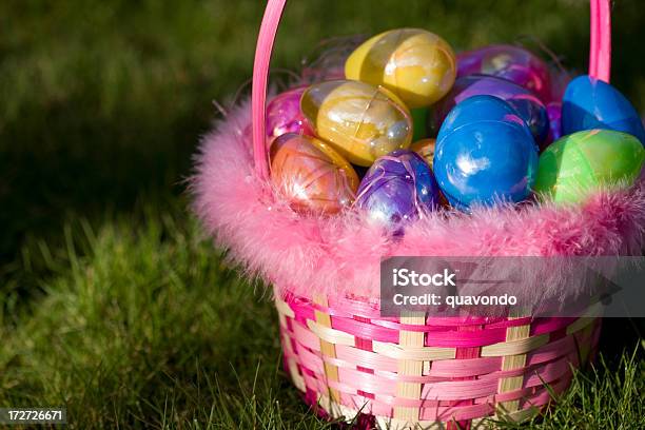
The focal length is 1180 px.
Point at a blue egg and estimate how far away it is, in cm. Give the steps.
Location: (486, 163)
Opposite edges: (434, 172), (536, 156)
Size in the image = √((536 − 434)² + (172 − 156)²) = 103 px
True size ≈ 4.4 cm
Distance from the camera = focal length × true size ÷ size in the image = 1180 × 4.4 ÷ 103 = 50.4 cm
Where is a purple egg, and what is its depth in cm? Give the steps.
Location: (502, 92)
Opposite edges: (448, 93), (546, 111)
Size in the image = √((546 − 448)² + (111 − 93)²) = 100 px
True size ≈ 4.8 cm
Distance from the camera = focal length × true size ÷ size in the image = 1180 × 4.8 ÷ 100 = 56.6 cm
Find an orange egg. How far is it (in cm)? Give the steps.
Location: (312, 175)
Opposite edges: (271, 145), (350, 203)
Size in the image = √((350 − 271)² + (203 − 145)²) = 98 px
True size ≈ 4.3 cm
Distance from the camera = focal length × true size ÷ size in the image = 1180 × 4.3 ÷ 98 = 51.8 cm
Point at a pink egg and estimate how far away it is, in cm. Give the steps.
Location: (286, 115)
Opposite edges: (269, 143), (294, 89)
Size in the image = √((294 − 269)² + (143 − 89)²) = 60 px
True size ≈ 2.9 cm
Distance from the camera = focal length × true size ÷ size in the image = 1180 × 2.9 ÷ 60 = 57.0 cm
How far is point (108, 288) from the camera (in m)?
0.643
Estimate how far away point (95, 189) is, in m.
0.758
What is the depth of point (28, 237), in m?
0.714
